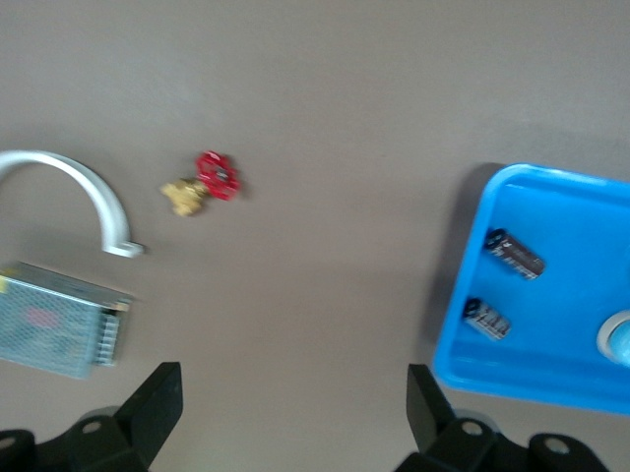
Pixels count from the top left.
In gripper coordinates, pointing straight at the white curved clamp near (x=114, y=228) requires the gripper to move up.
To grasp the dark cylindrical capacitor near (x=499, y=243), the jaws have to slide right.
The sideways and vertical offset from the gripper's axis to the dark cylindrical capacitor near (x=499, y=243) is 20 centimetres right and 4 centimetres up.
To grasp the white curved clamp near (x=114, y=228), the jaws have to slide left.
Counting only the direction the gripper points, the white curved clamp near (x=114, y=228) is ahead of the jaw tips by 24 centimetres.
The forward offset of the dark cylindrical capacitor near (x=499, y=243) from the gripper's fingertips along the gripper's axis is 24 centimetres.
